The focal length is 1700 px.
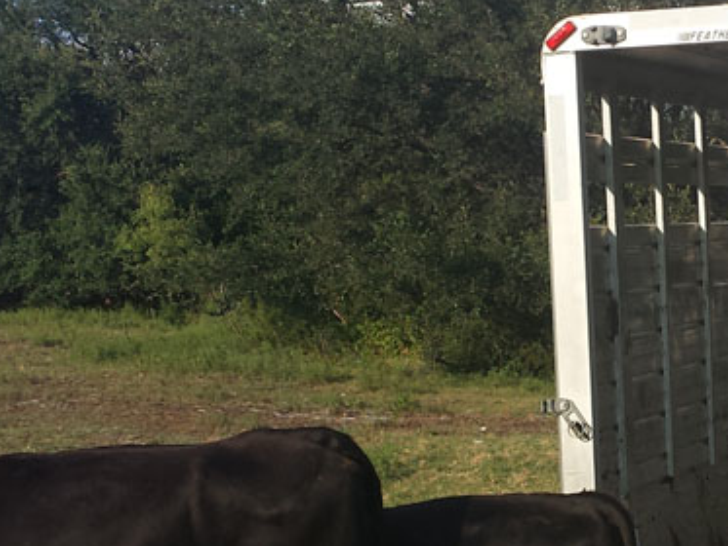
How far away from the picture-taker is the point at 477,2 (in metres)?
27.7

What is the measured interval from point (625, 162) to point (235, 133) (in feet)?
72.3

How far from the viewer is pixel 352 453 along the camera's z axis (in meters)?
6.15

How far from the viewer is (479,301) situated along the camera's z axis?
25.0 meters

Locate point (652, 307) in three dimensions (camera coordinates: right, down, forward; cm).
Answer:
(129, 15, 751)

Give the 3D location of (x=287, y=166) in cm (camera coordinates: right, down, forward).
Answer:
(-118, -171, 2819)

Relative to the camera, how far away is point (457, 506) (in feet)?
21.3

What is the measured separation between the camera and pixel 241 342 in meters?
29.5

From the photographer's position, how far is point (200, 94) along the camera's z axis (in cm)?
2941

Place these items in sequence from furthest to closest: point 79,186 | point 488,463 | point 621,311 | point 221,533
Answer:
1. point 79,186
2. point 488,463
3. point 621,311
4. point 221,533

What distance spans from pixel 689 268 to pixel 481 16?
65.8ft

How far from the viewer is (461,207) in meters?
26.9

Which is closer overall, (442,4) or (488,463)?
(488,463)

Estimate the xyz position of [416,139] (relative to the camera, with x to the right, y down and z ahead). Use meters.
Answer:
(0.87, -2.14, 27.55)

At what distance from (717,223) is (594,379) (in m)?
2.15

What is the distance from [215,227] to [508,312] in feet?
49.0

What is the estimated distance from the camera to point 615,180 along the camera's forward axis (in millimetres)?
7193

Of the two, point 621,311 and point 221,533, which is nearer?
point 221,533

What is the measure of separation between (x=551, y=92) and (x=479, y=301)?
714 inches

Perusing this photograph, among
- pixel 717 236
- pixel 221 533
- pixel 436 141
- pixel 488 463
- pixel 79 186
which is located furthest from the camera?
pixel 79 186

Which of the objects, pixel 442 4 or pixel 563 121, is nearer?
pixel 563 121

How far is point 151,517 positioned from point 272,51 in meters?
22.9

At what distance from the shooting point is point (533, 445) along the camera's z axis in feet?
54.4
